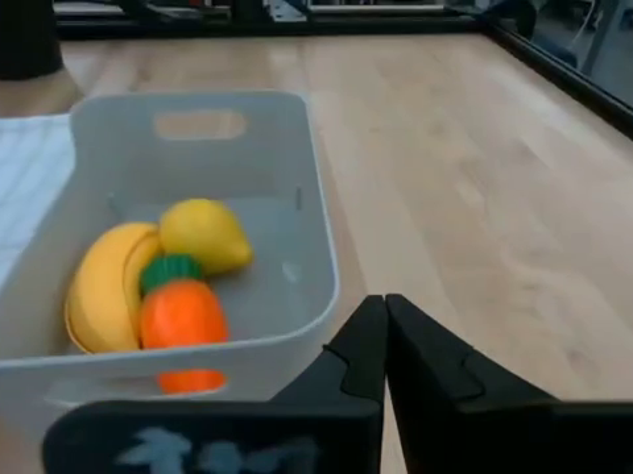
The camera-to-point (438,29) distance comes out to 63 cm.
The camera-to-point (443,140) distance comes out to 38 cm.
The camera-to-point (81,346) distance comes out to 19 cm.
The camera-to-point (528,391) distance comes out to 6 cm.
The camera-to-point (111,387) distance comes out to 15 cm.
